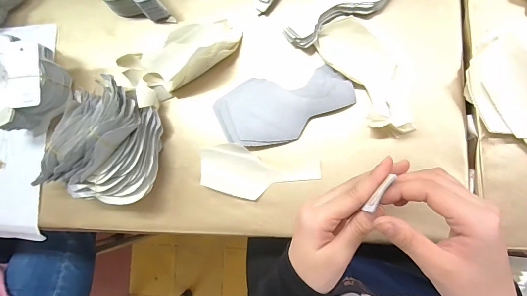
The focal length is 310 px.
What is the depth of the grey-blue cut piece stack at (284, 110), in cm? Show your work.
Edges: (218, 120), (355, 94)
Real size ≈ 20.1 cm
Apparent size = √((355 − 218)² + (120 − 94)²) = 139 px
Depth = focal length × real size ÷ apparent size = 310 × 20.1 ÷ 139 = 44.8 cm
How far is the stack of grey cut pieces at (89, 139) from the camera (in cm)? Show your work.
Edges: (109, 75), (74, 197)
Real size ≈ 19.6 cm
Apparent size = √((109 − 74)² + (197 − 75)²) = 127 px
Depth = focal length × real size ÷ apparent size = 310 × 19.6 ÷ 127 = 47.8 cm
